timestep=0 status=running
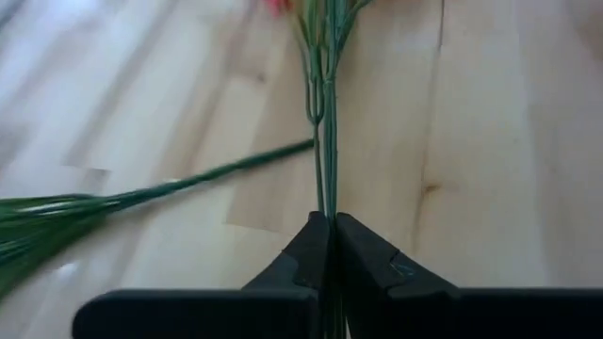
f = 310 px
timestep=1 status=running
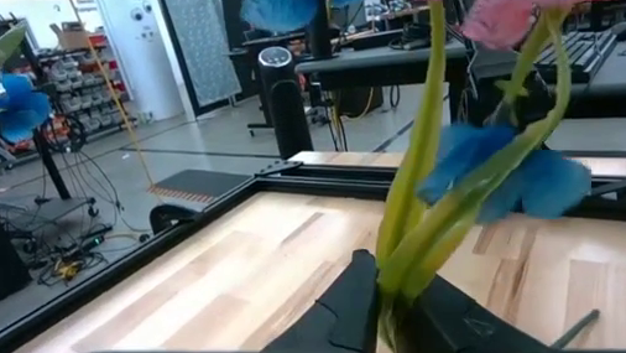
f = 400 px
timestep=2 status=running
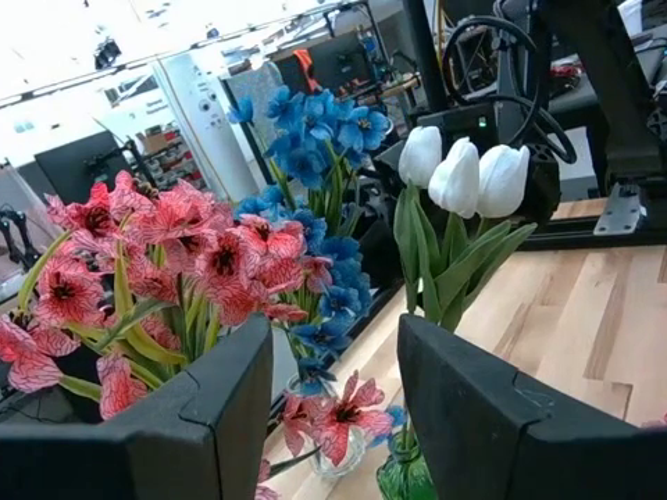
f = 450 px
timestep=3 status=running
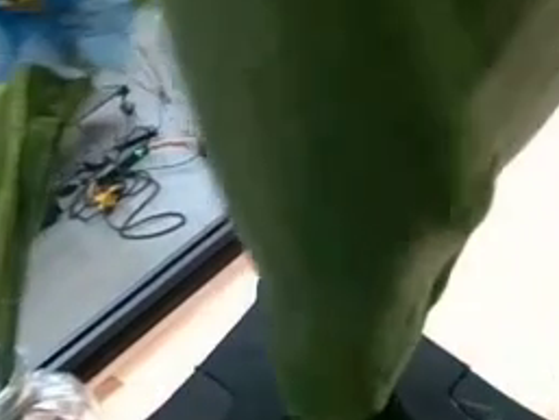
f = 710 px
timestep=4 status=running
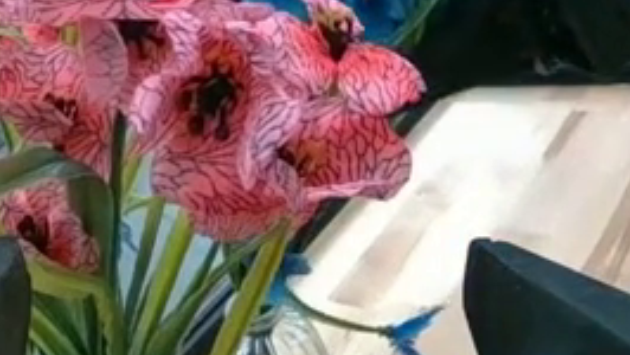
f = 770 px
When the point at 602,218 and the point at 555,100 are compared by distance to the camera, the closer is the point at 602,218.
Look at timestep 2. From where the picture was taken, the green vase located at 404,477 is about 14.9 in away.
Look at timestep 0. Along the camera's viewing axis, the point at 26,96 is 9.6 in out.
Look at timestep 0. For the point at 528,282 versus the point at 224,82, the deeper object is the point at 224,82.
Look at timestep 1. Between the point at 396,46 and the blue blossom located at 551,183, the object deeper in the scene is the point at 396,46.
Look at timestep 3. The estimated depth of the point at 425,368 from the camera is 3.0 in.
